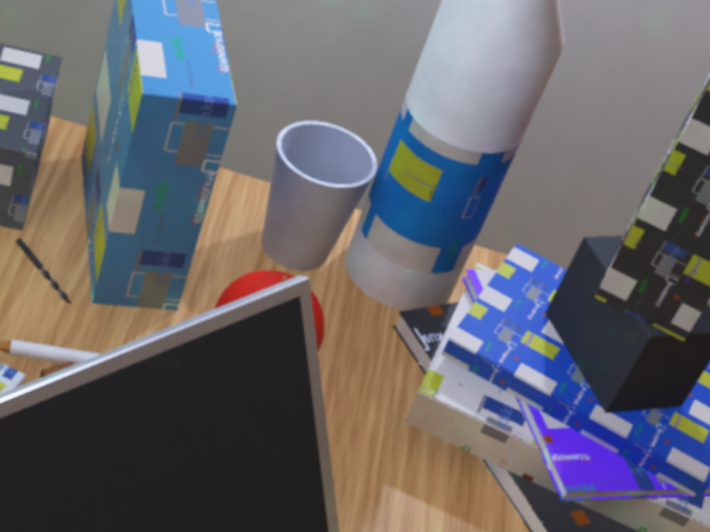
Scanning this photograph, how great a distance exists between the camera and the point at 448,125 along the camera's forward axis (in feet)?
3.391

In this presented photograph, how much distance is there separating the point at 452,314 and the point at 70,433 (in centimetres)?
42.4

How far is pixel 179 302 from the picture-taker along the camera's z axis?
1.063 metres

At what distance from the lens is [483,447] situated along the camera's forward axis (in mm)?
1019

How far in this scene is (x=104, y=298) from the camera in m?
1.047

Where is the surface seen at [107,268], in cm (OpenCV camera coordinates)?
(-17.0, 0.2, 102.8)

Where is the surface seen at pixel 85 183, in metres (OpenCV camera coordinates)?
(-0.202, -0.062, 1.127)

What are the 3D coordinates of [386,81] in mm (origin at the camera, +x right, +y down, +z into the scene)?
(32, -188, 1537)

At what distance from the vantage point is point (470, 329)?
103.1 cm

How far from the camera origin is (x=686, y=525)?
1.000 metres

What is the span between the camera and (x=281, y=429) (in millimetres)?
874

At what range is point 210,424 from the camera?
0.835 m

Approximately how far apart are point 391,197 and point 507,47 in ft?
0.507

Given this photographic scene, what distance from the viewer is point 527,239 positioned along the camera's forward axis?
1642mm
